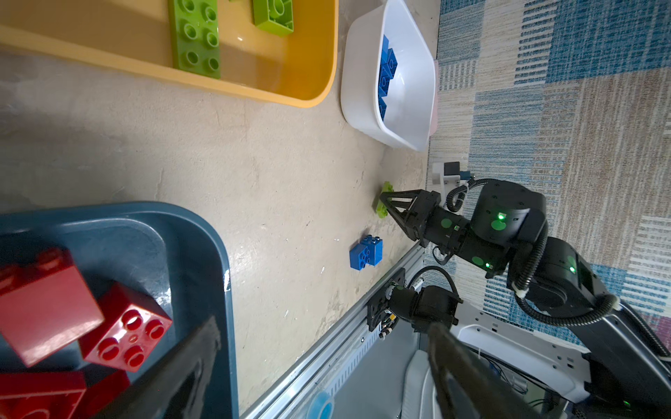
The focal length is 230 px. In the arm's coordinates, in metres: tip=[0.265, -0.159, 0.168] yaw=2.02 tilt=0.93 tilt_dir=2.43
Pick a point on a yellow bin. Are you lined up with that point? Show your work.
Yellow bin: at (115, 34)
Going straight down, the gripper lands at: (211, 270)
Offset right in the image ≈ -0.029 m
Offset up in the image ≈ 0.140 m
Image right, in the arm's axes = (cos(yaw), sin(yaw)) = (cos(2.02), sin(2.02)) = (-0.434, 0.901)
Image up, in the arm's axes = (-sin(yaw), cos(yaw)) = (-0.901, -0.434)
Move = offset right × image right + offset up × image up = -0.029 × (-0.434, 0.901) + 0.140 × (-0.901, -0.434) = (-0.114, -0.087) m
Goal = tip + move = (0.265, -0.159) + (-0.114, -0.087) = (0.151, -0.246) m
Length of the move = √((-0.114)² + (-0.087)²) = 0.143 m
Lined up (within 0.02 m)? 0.143 ≥ 0.02, so no
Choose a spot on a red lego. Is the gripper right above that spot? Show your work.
Red lego: at (120, 344)
Going straight down, the gripper lands at: (211, 270)
Offset right in the image ≈ -0.047 m
Offset up in the image ≈ -0.033 m
Image right, in the arm's axes = (cos(yaw), sin(yaw)) = (cos(2.02), sin(2.02)) = (-0.434, 0.901)
Image up, in the arm's axes = (-sin(yaw), cos(yaw)) = (-0.901, -0.434)
Move = offset right × image right + offset up × image up = -0.047 × (-0.434, 0.901) + (-0.033) × (-0.901, -0.434) = (0.050, -0.028) m
Goal = tip + move = (0.265, -0.159) + (0.050, -0.028) = (0.315, -0.187) m
Length of the move = √(0.050² + (-0.028)²) = 0.057 m
Lined up (within 0.02 m)? 0.057 ≥ 0.02, so no
